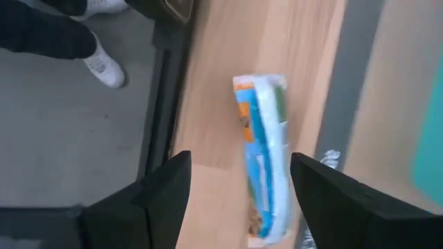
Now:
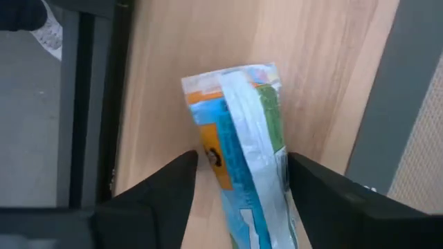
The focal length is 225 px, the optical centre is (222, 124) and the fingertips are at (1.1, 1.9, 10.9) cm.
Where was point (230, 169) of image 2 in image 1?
[253, 129]
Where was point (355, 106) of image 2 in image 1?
[319, 100]
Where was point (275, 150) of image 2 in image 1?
[280, 121]
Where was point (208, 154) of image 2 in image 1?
[241, 120]
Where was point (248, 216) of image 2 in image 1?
[260, 159]
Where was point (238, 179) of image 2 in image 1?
[257, 136]
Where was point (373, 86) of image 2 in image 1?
[329, 87]
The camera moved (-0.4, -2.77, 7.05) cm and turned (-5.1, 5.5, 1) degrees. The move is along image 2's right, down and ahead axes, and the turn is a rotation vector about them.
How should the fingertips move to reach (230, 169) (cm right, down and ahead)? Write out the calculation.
Same point in image 1: (253, 129)
Lens distortion: small
Corrected for the turn = (253, 129) rotated by (5.1, -5.5, -1) degrees = (231, 109)
Disparity in y = 109 - 169 = -60 px
Pixels from centre = 109 - 124 = -15 px
Depth = (focal length * move down - pixels from centre * move ahead) / disparity = (225 * (-2.77) - (-15) * 7.05) / (-60) = (-623.25 - (-105.75)) / (-60) = -517.5 / (-60) = 8.6 cm
Right of the camera = (x - centre x) * depth / focal length = (230 - 222) * 8.6 / 225 = 0.3 cm
Down from the camera = (y - centre y) * depth / focal length = (169 - 124) * 8.6 / 225 = 1.7 cm
Offset = (right, down, depth) - fingertips = (0.3, 1.7, 8.6) - (1.1, 1.9, 10.9) = (-0.8, -0.2, -2.3) cm
Would the fingertips close on that exact spot? yes
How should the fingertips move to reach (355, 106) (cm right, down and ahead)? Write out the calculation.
Same point in image 1: (319, 100)
Lens distortion: small
Corrected for the turn = (319, 100) rotated by (5.1, -5.5, -1) degrees = (295, 79)
Disparity in x = 295 - 355 = -60 px
Pixels from centre = 295 - 222 = 73 px
Depth = (focal length * move right - pixels from centre * move ahead) / disparity = (225 * (-0.4) - 73 * 7.05) / (-60) = (-90 - 514.65) / (-60) = -604.65 / (-60) = 10.1 cm
Right of the camera = (x - centre x) * depth / focal length = (355 - 222) * 10.1 / 225 = 6.0 cm
Down from the camera = (y - centre y) * depth / focal length = (106 - 124) * 10.1 / 225 = -0.8 cm
Offset = (right, down, depth) - fingertips = (6.0, -0.8, 10.1) - (1.1, 1.9, 10.9) = (4.9, -2.7, -0.8) cm
Would the fingertips close on that exact spot? no
